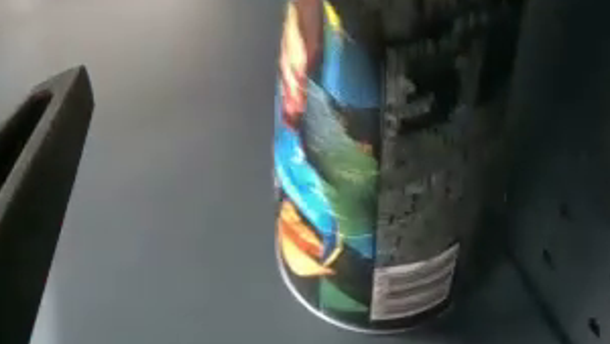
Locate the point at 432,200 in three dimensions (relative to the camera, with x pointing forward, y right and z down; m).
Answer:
(0.169, 0.032, 0.007)

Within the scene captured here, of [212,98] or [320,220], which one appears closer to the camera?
[320,220]

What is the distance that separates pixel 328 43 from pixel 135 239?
0.515ft

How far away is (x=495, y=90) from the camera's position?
153 mm

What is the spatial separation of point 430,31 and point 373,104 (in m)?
0.022

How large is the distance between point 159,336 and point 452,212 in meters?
0.120

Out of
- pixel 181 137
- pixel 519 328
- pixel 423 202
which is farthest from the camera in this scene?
pixel 181 137

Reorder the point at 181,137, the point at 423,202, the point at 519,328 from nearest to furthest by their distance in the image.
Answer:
the point at 423,202 < the point at 519,328 < the point at 181,137

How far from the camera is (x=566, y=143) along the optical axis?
19.7cm

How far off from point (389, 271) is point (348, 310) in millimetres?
25

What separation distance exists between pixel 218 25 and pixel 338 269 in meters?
0.194

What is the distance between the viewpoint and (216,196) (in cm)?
27.8

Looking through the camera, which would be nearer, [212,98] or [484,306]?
[484,306]

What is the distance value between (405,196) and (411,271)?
0.032m

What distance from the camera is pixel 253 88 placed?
31.8cm

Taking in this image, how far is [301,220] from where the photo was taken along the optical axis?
18.8 cm

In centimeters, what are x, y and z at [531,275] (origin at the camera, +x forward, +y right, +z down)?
(24.1, 8.1, 3.7)

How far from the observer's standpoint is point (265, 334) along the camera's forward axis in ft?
0.784

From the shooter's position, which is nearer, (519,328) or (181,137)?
(519,328)

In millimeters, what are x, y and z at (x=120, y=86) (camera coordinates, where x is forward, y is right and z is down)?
(321, -89, -42)

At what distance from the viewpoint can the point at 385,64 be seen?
0.136 m

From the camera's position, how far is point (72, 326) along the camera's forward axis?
243 mm

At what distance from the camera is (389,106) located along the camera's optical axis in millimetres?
145
